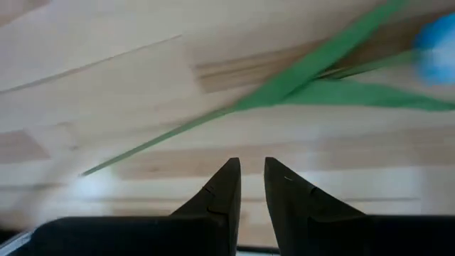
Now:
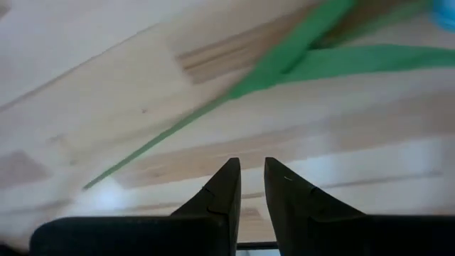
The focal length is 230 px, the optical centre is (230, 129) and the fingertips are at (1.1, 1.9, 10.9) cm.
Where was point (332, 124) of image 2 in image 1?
[326, 144]
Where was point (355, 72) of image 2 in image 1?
[353, 103]
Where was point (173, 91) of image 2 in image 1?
[183, 96]
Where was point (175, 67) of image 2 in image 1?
[190, 76]
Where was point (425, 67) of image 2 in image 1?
[413, 108]
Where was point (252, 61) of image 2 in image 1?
[262, 80]
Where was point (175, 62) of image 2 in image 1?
[191, 71]
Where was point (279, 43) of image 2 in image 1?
[288, 68]
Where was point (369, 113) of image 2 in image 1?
[361, 139]
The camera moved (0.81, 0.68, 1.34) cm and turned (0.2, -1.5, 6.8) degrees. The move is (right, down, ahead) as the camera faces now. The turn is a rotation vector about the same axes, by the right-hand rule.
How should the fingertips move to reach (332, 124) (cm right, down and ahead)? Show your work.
Match in image 1: (326, 144)
Lens distortion: small
Corrected for the turn = (326, 144) rotated by (-0.2, 1.5, -6.8) degrees = (334, 133)
Shift in y = 133 - 124 = 9 px, too small to triangulate
Depth by eye: about 16.4 cm
Right of the camera = (x - centre x) * depth / focal length = (332 - 230) * 16.4 / 230 = 7.3 cm
Down from the camera = (y - centre y) * depth / focal length = (124 - 129) * 16.4 / 230 = -0.4 cm
Offset = (right, down, depth) - fingertips = (7.3, -0.4, 16.4) - (1.1, 1.9, 10.9) = (6.2, -2.3, 5.5) cm
Would the fingertips close on that exact spot? no
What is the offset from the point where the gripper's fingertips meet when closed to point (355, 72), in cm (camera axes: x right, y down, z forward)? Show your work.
Match in image 1: (353, 103)
Lens distortion: small
Corrected for the turn = (353, 103) rotated by (-0.2, 1.5, -6.8) degrees = (357, 89)
Shift in y = 89 - 72 = 17 px
Pixels from centre = 89 - 129 = -40 px
Depth = (focal length * move down - pixels from centre * move ahead) / shift = (230 * 0.68 - (-40) * 1.34) / 17 = (156.4 - (-53.6)) / 17 = 210 / 17 = 12.4 cm
Right of the camera: about 6.9 cm
Down from the camera: about -3.1 cm
Offset = (right, down, depth) - fingertips = (6.9, -3.1, 12.4) - (1.1, 1.9, 10.9) = (5.8, -5.0, 1.5) cm
Would the fingertips close on that exact spot? no
